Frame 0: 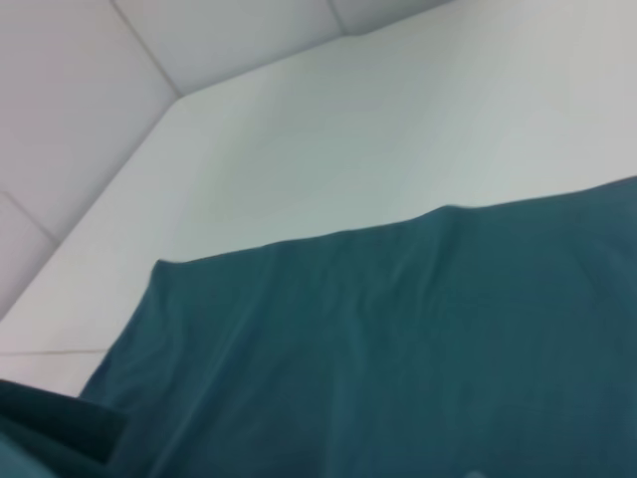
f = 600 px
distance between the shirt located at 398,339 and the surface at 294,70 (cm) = 65
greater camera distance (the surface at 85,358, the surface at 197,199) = surface at 197,199
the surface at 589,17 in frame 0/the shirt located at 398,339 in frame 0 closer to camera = shirt located at 398,339 in frame 0
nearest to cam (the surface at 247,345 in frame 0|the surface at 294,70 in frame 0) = surface at 247,345 in frame 0
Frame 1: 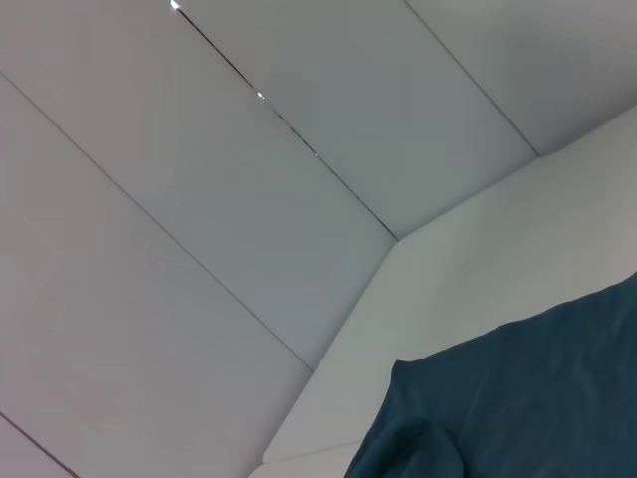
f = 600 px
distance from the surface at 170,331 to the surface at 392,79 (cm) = 61
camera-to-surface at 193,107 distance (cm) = 123
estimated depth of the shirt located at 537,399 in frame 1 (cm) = 55
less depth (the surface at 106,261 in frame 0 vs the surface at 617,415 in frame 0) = surface at 617,415 in frame 0
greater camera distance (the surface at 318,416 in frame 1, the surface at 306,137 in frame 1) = surface at 306,137 in frame 1
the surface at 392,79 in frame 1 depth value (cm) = 113
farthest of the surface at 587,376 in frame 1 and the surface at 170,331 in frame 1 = surface at 170,331 in frame 1
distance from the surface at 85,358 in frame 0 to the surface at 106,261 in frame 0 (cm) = 19
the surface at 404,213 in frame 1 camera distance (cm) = 132
